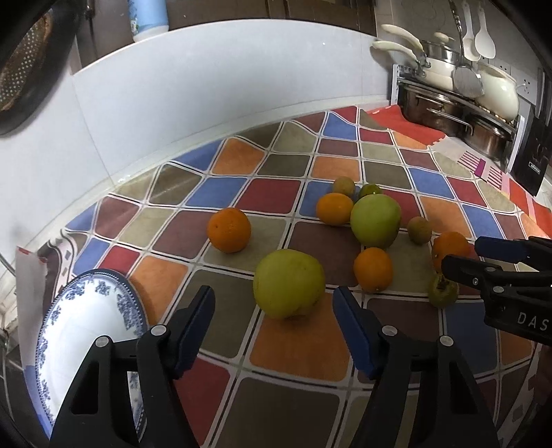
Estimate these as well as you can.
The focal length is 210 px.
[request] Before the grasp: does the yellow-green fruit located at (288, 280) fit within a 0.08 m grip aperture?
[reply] yes
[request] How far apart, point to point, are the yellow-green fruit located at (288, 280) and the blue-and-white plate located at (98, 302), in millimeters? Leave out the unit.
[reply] 204
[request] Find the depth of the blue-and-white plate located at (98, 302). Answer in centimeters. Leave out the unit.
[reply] 16.1
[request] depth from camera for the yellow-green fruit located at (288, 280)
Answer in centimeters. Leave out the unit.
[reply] 12.4
